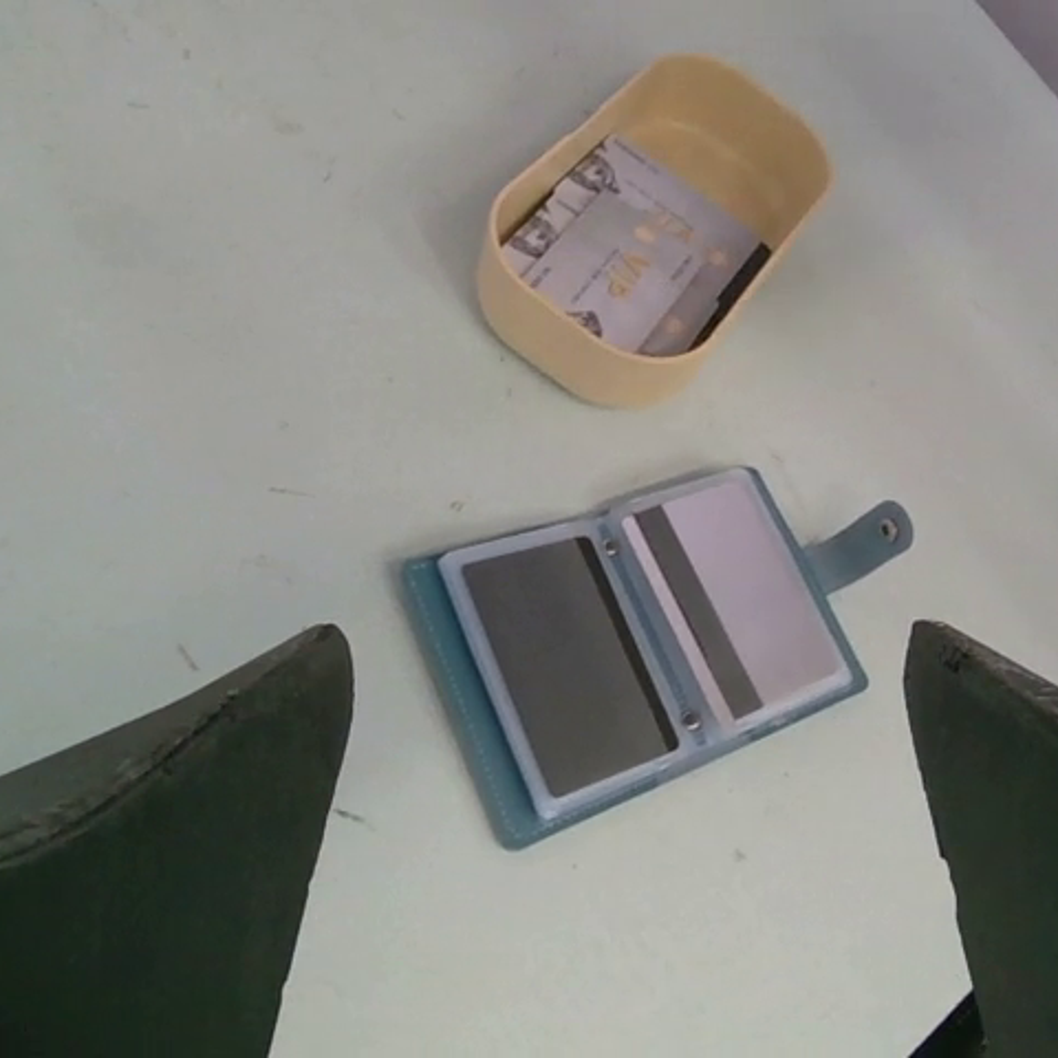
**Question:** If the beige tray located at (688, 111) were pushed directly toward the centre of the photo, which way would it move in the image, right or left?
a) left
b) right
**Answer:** a

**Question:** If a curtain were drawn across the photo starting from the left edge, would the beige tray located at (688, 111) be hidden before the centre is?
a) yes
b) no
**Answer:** b

